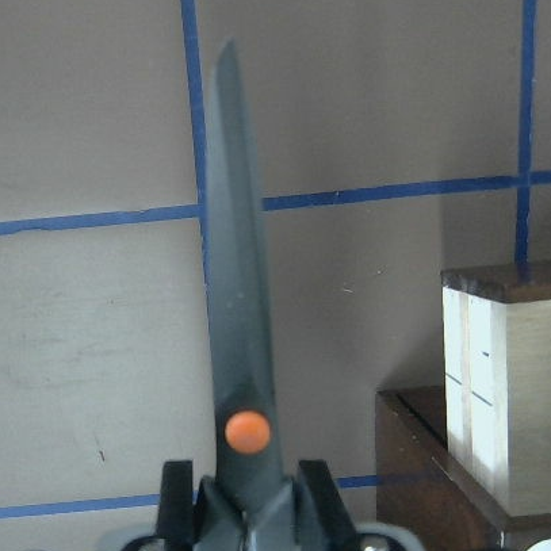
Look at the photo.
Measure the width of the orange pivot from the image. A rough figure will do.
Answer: 0.01 meters
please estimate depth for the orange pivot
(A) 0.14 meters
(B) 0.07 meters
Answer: (A)
